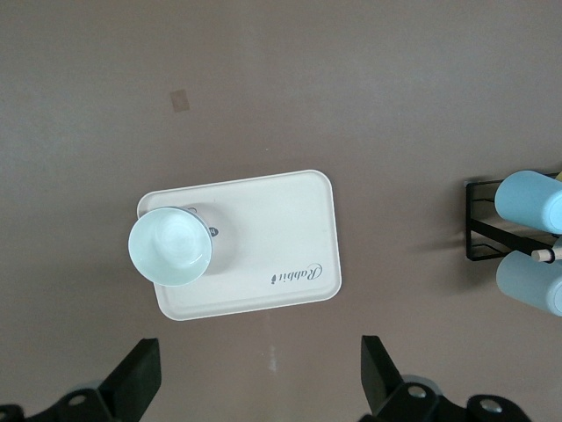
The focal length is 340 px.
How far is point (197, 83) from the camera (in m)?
0.501
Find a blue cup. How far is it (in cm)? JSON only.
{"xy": [529, 200], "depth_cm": 42.7}
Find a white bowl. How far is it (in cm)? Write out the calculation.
Location: (171, 249)
Edges: (128, 246), (212, 246)
Size in the image = 212 - 128 = 84 px
True size ≈ 11.9 cm
Depth = focal length × true size / size in the image = 340 × 11.9 / 84 = 48.2 cm
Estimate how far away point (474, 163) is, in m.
0.542
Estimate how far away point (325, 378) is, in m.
0.612
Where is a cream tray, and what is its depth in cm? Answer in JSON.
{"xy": [281, 221], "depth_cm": 54.7}
